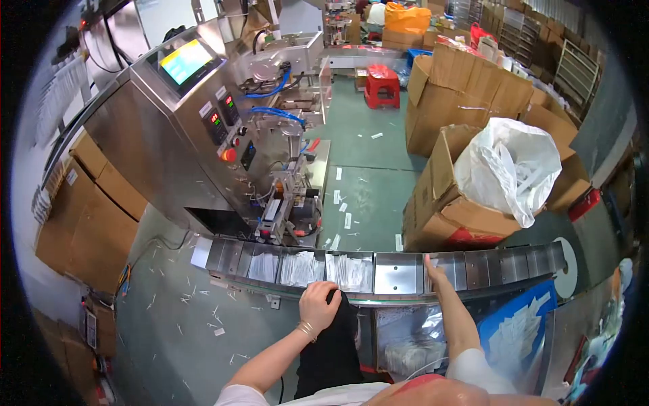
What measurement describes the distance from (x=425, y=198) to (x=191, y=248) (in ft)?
4.098

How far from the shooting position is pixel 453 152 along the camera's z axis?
2.266ft

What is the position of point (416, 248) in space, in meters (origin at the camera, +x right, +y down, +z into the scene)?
(0.375, 0.221, 0.837)

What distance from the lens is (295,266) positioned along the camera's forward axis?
635 mm

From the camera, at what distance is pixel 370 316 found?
0.728m

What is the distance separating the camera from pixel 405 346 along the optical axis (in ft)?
1.909

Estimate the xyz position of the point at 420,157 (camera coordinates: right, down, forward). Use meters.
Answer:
(0.622, -0.282, 1.328)

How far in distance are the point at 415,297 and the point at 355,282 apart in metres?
0.221

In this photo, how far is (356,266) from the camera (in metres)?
0.609

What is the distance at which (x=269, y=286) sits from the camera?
673 mm

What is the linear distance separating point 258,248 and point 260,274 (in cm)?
11.5

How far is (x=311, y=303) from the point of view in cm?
40.5

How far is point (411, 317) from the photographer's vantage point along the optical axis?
2.377 feet

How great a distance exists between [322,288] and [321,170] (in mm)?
769

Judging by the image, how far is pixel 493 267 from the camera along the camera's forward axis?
58.6cm

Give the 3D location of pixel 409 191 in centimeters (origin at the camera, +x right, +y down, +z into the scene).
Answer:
(47.2, -4.2, 119.1)

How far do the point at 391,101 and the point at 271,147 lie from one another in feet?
4.111

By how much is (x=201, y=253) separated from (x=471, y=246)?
3.452ft
